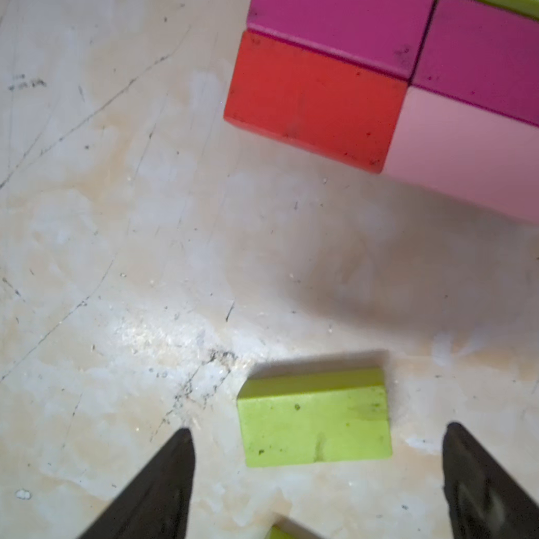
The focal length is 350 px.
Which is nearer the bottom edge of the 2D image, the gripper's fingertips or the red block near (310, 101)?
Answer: The gripper's fingertips are closer to the bottom edge than the red block near (310, 101).
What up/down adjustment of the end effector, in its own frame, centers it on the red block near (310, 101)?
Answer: Move the gripper 7.8cm up.
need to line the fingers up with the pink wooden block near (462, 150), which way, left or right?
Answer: The answer is right.
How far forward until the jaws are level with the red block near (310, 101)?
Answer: 7.1cm ahead.
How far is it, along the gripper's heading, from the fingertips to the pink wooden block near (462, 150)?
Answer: Estimated 6.3cm.
